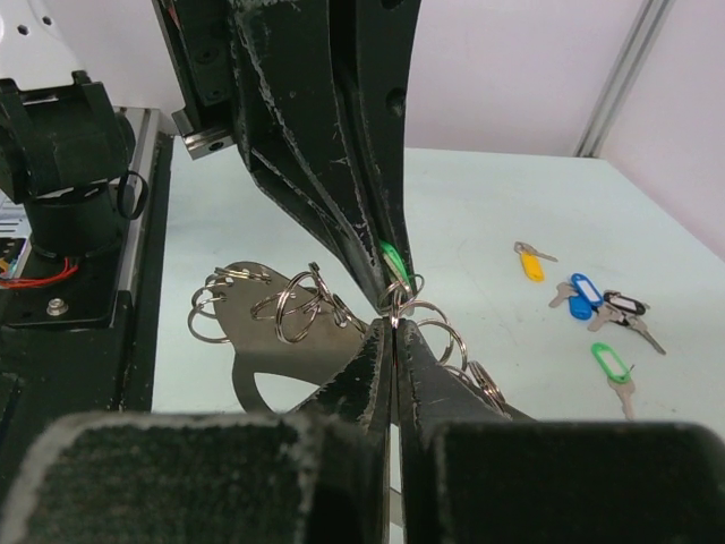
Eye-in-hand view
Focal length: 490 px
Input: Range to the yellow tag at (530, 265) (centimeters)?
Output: 54.3
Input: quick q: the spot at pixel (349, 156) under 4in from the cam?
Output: No
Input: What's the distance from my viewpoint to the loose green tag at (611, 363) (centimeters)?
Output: 44.4
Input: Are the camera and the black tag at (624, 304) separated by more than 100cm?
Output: No
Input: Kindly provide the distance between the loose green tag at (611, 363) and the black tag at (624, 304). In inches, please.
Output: 4.0
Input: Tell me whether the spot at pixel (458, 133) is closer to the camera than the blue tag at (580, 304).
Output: No
